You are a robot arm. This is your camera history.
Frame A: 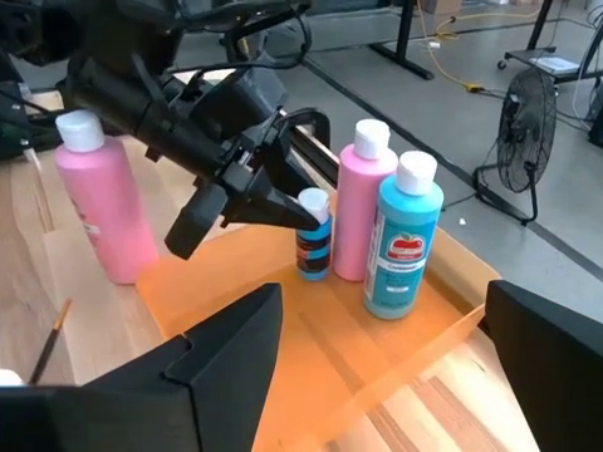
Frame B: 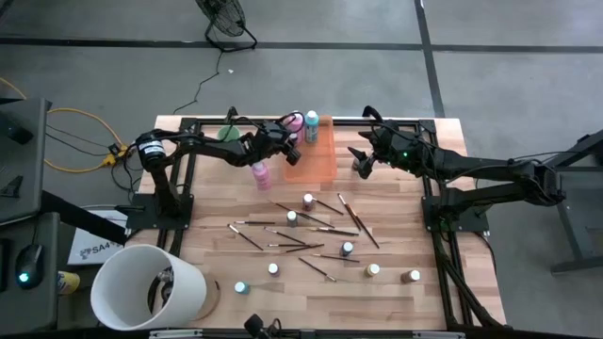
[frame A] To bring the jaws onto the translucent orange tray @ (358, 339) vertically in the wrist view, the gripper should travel 6.7 inches down.
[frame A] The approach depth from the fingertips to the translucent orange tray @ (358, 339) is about 8.3 inches.
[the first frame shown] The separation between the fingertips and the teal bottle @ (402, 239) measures 8.0 inches.
